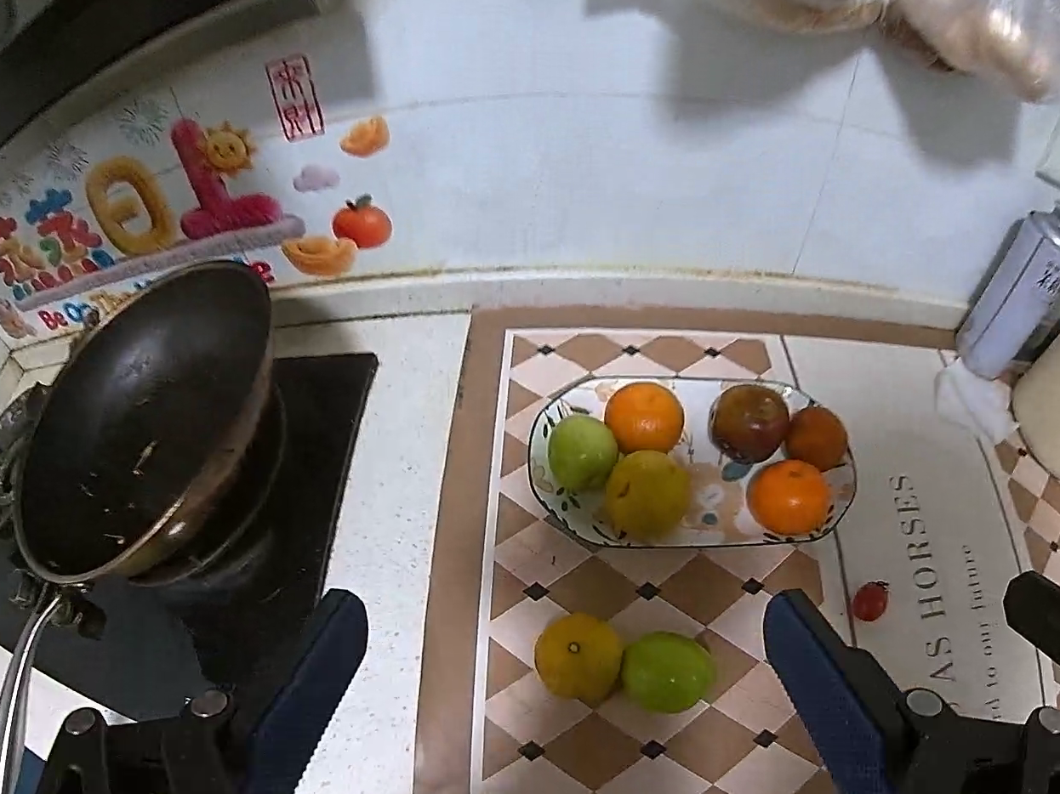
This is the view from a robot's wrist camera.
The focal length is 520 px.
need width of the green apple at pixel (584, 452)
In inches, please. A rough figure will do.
About 2 in
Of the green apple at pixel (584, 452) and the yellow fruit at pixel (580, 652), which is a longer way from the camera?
The green apple
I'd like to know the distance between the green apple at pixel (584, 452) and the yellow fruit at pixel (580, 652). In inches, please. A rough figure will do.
About 6 in
